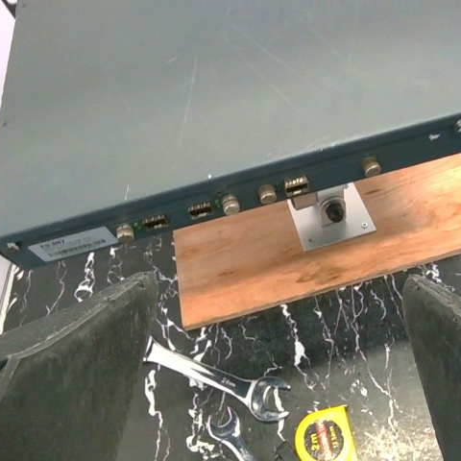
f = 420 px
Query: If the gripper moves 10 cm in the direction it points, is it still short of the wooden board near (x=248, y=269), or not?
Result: yes
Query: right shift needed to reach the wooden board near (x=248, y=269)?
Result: no
